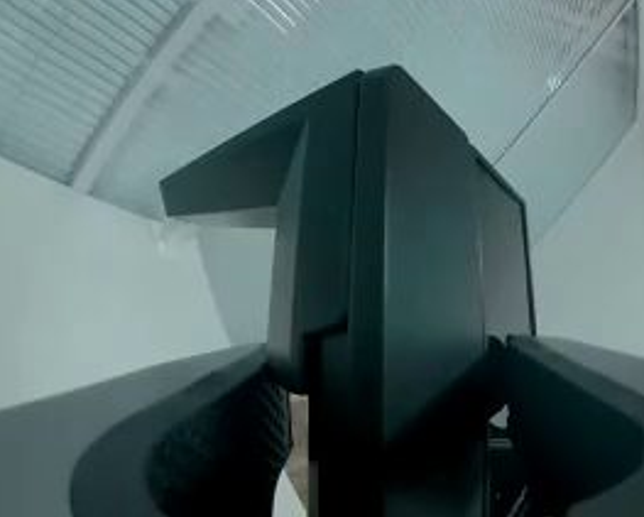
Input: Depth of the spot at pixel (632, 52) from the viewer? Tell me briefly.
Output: It's about 47.3 inches away.
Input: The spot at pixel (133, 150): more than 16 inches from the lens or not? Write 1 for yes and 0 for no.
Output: 1
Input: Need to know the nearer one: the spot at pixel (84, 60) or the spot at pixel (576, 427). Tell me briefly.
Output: The spot at pixel (576, 427), I think.
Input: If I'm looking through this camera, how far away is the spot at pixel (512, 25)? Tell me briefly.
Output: Maybe 32.6 inches.
